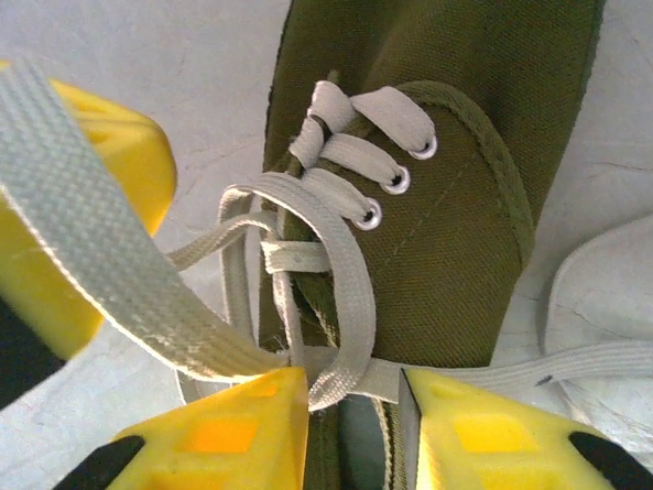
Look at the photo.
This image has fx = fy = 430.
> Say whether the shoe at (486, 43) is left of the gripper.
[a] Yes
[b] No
b
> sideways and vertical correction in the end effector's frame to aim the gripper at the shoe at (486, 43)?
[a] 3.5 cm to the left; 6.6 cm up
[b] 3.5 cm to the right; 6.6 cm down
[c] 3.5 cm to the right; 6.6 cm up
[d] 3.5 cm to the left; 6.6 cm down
c
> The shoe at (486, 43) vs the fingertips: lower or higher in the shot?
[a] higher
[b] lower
a
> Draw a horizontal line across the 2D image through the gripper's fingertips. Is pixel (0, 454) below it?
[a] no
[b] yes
b
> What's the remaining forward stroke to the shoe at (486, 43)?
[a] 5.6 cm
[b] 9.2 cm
a
